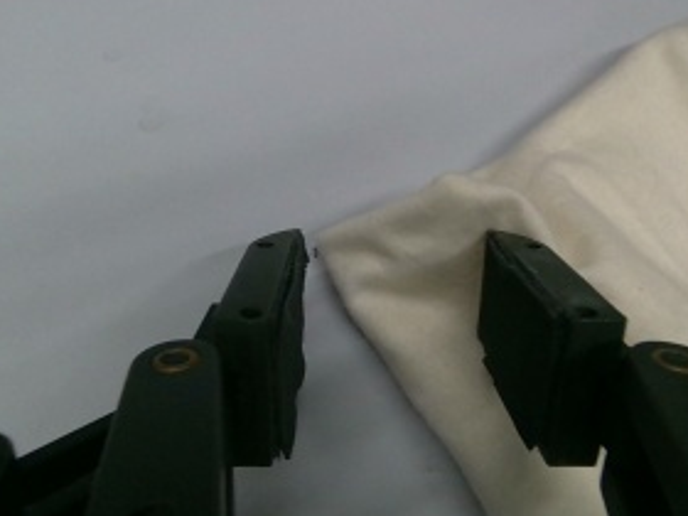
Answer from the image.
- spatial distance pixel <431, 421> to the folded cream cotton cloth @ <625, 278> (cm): 5
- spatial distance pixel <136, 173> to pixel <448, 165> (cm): 7
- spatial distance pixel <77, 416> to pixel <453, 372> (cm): 7
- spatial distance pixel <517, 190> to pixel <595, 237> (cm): 2
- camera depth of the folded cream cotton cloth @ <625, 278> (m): 0.10
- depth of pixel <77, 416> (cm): 10
